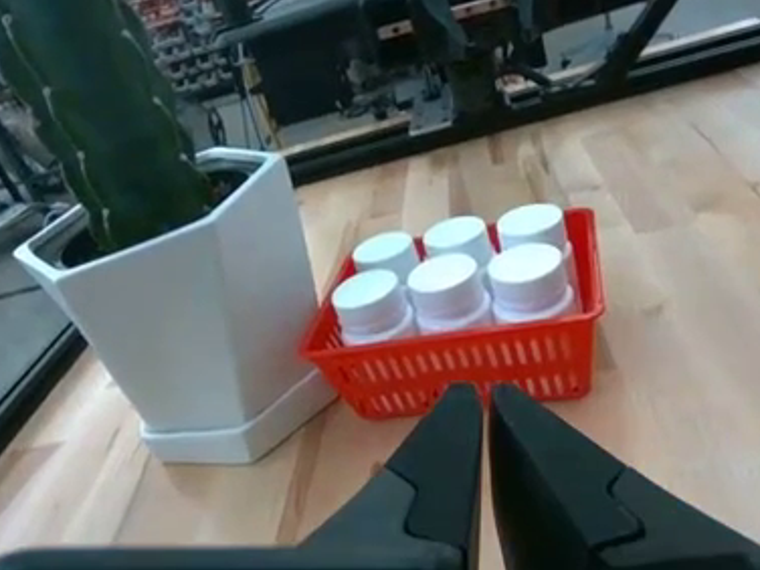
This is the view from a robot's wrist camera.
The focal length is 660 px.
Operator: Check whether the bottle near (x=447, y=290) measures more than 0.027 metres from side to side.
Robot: Yes.
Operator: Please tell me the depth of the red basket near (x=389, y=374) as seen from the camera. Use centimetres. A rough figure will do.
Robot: 36 centimetres.
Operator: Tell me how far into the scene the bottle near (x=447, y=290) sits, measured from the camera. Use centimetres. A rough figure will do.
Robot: 35 centimetres.
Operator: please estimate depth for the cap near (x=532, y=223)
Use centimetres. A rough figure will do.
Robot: 38 centimetres.
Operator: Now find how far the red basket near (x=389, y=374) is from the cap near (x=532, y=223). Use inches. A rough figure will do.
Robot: 5 inches.
